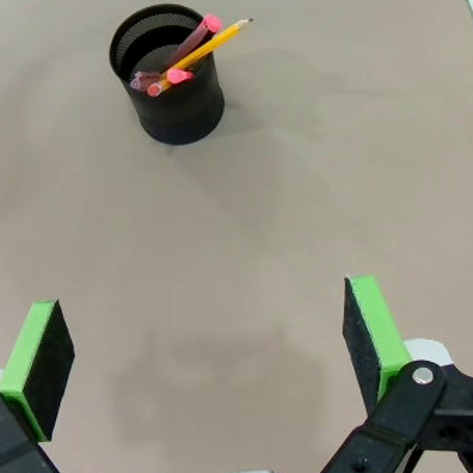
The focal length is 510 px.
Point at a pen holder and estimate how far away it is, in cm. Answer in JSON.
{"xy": [184, 114], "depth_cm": 41.6}
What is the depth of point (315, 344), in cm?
38.3
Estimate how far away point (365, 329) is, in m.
0.112
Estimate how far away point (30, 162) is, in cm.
47.9
